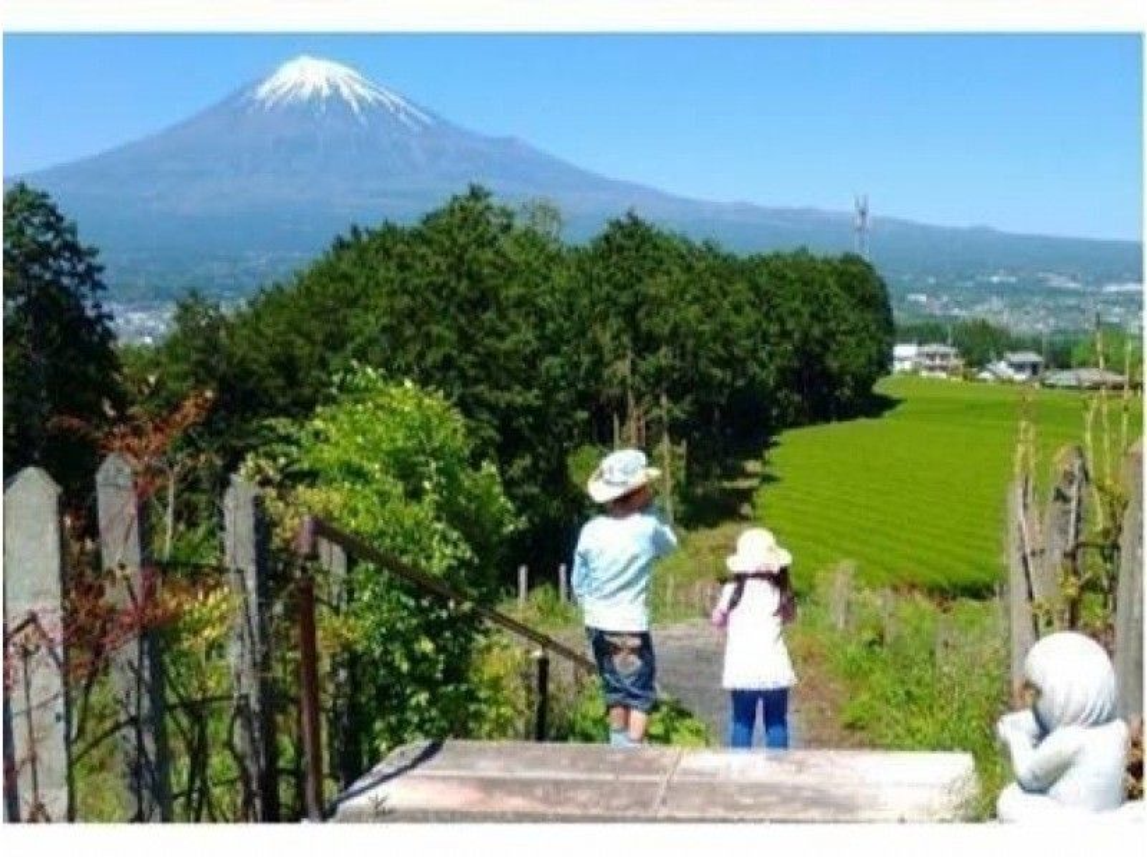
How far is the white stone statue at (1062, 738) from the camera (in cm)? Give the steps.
Edges: (1062, 631), (1062, 817)
Real size ≈ 27.0 cm
Size in pixels = 817 - 631 = 186 px
Focal length ≈ 1900 px
Depth = focal length · real size / size in pixels = 1900 · 27.0 / 186 = 275.8 cm
